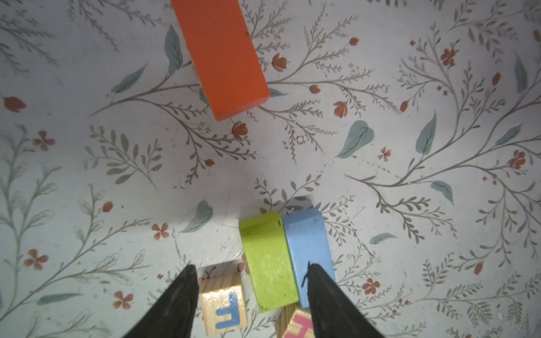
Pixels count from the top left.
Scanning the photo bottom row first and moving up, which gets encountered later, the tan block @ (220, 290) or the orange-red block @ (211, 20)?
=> the orange-red block
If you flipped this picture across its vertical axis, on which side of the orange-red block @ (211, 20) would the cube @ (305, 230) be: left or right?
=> left
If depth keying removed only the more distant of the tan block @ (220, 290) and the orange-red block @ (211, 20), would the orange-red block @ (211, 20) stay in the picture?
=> yes
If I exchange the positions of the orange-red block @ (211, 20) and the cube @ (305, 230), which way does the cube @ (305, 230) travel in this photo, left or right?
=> left
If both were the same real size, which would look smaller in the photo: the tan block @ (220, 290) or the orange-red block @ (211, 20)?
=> the tan block
